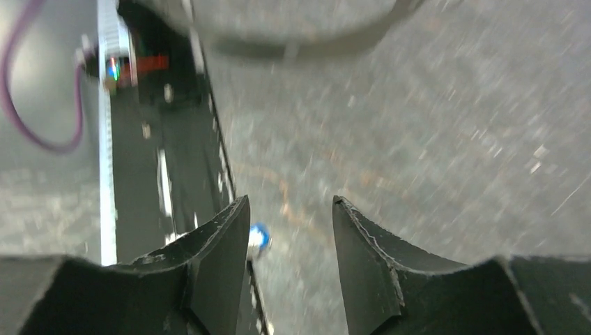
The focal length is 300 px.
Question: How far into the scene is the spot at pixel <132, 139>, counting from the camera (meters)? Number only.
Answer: 0.33

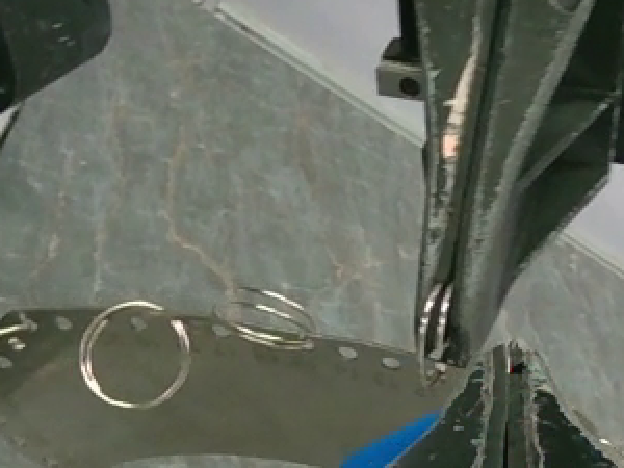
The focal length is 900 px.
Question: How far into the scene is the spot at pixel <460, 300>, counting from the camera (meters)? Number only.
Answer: 0.18

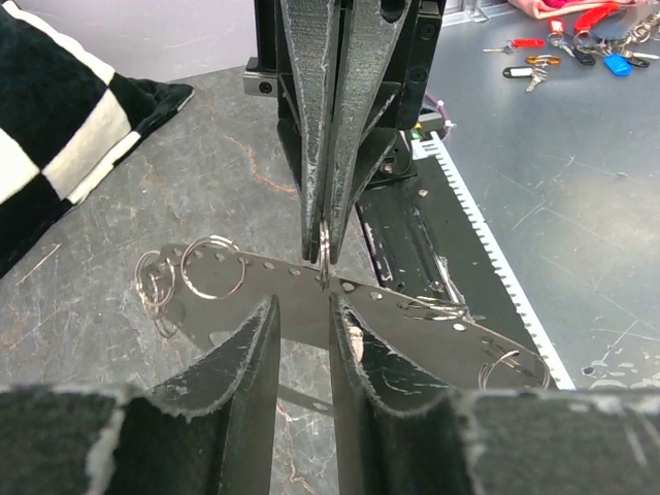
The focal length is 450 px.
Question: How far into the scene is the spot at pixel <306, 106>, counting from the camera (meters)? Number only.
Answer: 0.14

